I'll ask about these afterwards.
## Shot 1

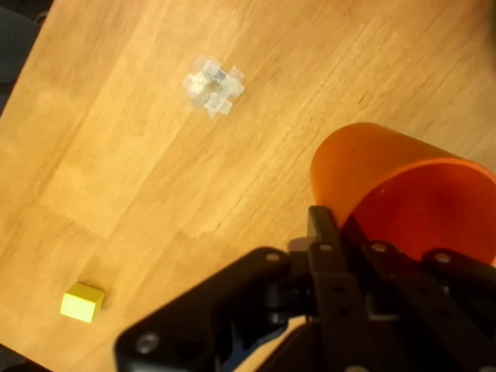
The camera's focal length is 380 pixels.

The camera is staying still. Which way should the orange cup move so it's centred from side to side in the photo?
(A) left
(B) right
A

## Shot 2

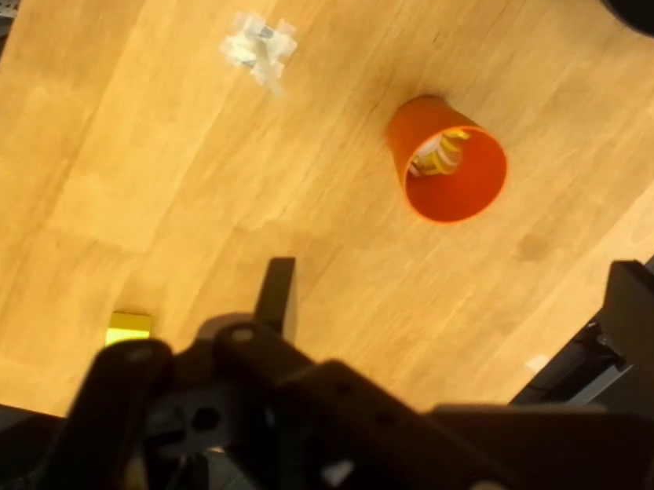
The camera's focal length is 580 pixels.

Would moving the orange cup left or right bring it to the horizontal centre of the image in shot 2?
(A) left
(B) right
A

